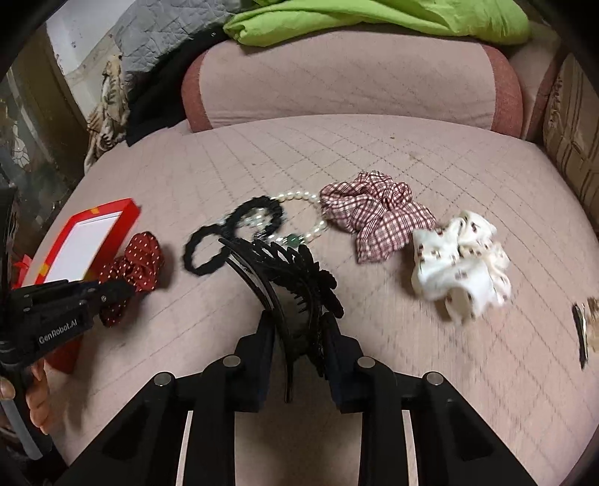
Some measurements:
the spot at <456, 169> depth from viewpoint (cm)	20.9
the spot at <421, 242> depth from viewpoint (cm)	13.2
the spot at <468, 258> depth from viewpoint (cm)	10.6
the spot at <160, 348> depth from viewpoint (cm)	16.0
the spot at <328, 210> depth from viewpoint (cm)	17.7
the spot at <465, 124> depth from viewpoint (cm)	29.3
